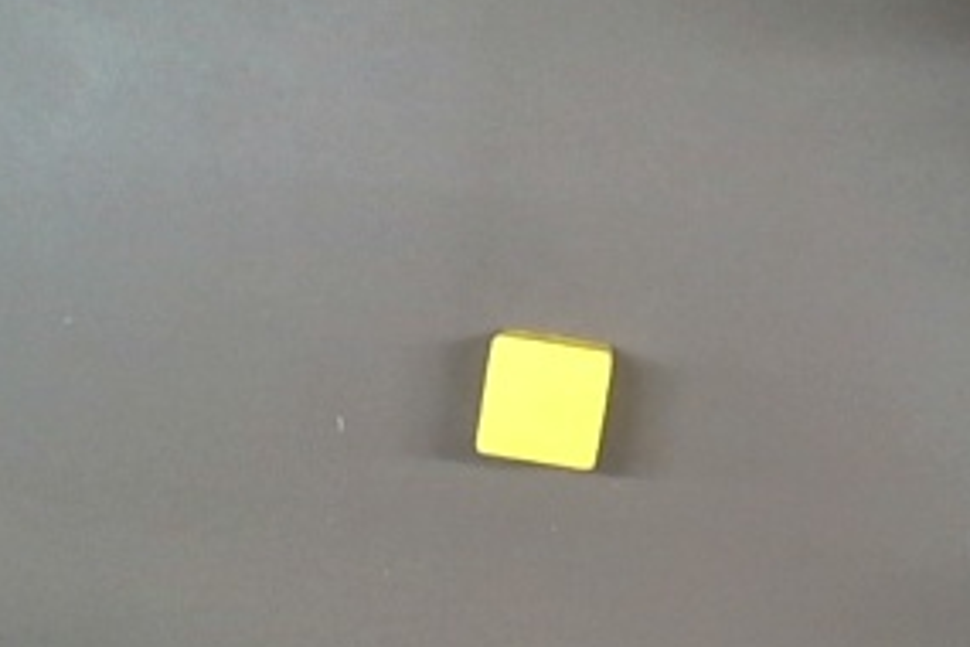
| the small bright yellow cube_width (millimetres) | 49 |
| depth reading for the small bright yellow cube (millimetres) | 540 |
